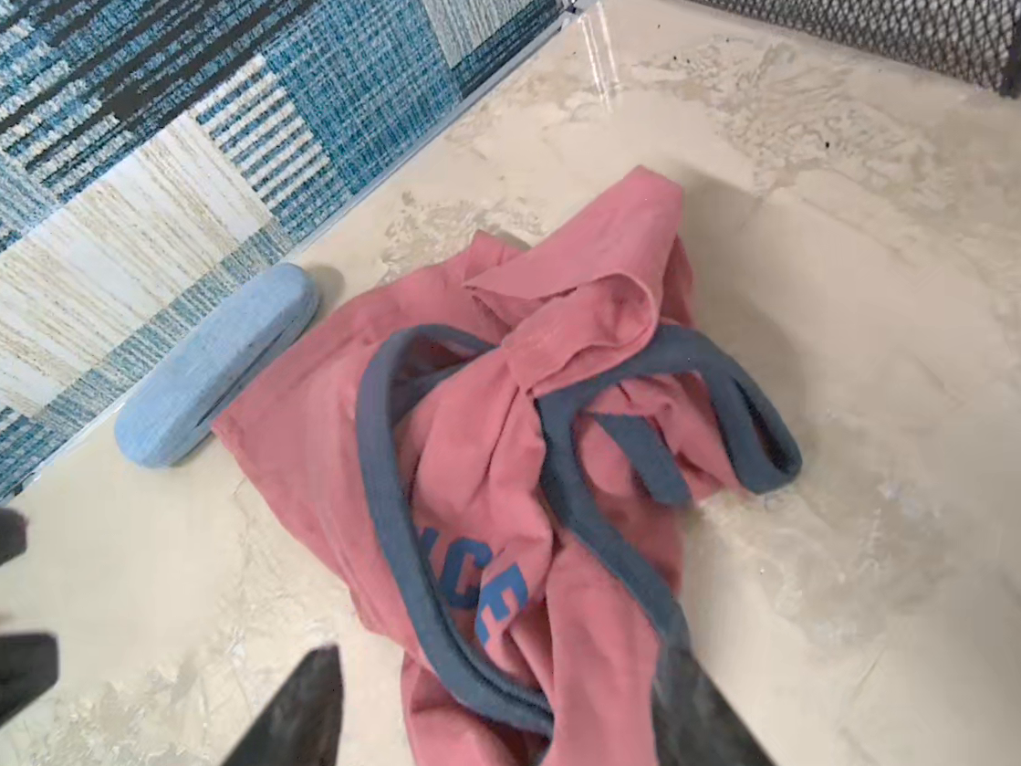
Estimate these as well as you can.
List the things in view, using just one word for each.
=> Garment, case, rug, mesh, gripper
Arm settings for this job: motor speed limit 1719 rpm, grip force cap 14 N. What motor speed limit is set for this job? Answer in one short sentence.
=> The motor speed limit is 1719 rpm.
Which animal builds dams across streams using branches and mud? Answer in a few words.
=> The beaver
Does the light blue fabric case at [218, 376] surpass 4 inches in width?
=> no
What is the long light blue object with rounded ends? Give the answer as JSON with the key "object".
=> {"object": "glasses case"}
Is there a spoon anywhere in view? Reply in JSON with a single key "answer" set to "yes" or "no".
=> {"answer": "no"}
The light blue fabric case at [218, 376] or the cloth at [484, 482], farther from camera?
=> light blue fabric case
